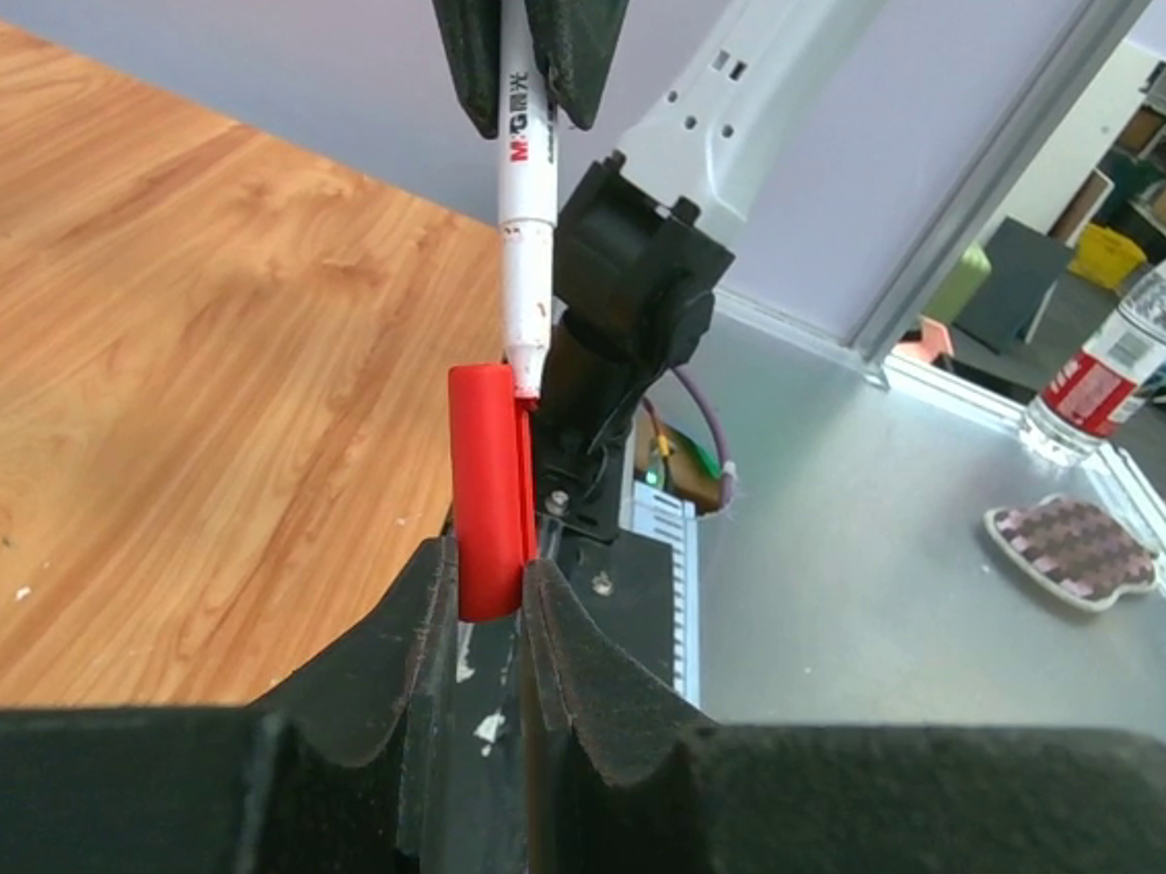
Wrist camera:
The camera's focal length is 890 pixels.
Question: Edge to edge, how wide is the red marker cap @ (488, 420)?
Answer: 13 mm.

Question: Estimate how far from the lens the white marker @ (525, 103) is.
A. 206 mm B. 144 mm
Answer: B.

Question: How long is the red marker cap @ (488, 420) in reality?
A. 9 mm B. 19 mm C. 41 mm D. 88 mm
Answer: C.

